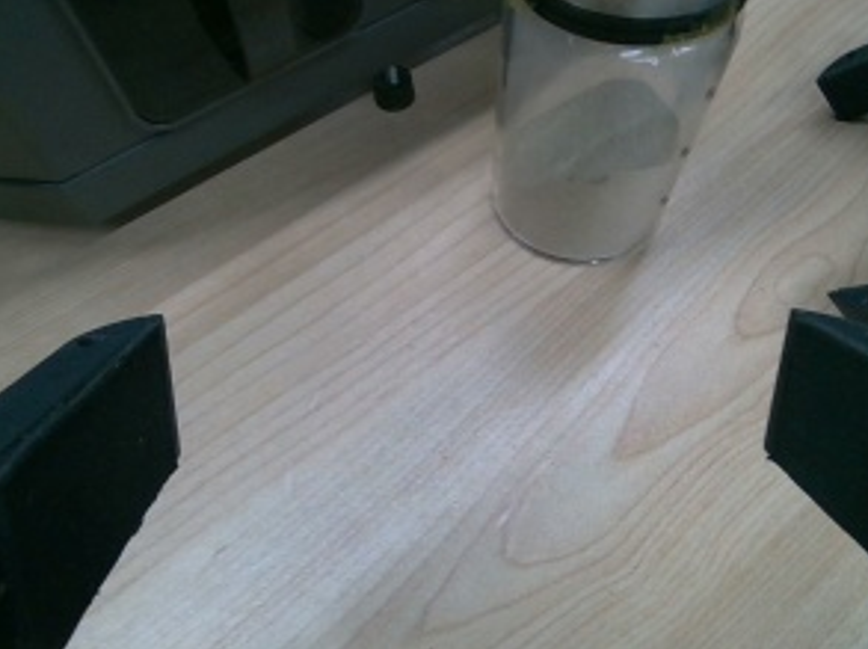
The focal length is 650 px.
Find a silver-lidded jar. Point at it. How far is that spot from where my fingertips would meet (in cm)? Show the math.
Where the fingertips would meet: pixel (458, 342), depth ≈ 11.4 cm
Silver-lidded jar: pixel (623, 10), depth ≈ 13.1 cm
Forward = object depth - fingertip depth = 13.1 - 11.4 = 1.7 cm
Right of the fingertips ≈ 3.6 cm
Down from the fingertips ≈ -6.7 cm
Total distance = √(forward² + right² + down²) = √(1.7² + 3.6² + (-6.7)²) = 7.8 cm
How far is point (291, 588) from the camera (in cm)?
16.1
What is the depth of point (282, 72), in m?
0.214
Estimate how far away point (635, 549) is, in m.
0.161
